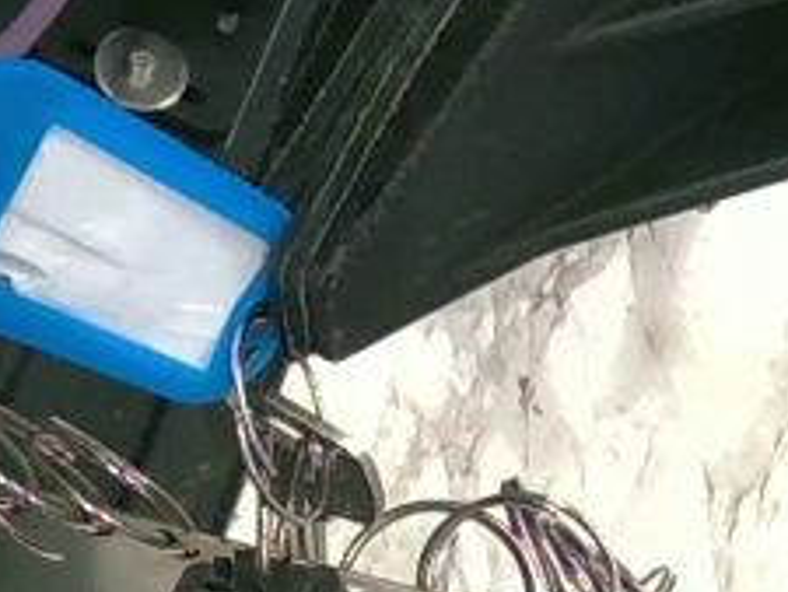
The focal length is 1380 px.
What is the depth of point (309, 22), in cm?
47.3
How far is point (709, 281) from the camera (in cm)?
47.9
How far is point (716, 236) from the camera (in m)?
0.486
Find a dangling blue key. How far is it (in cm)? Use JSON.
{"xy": [47, 218], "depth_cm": 11.4}
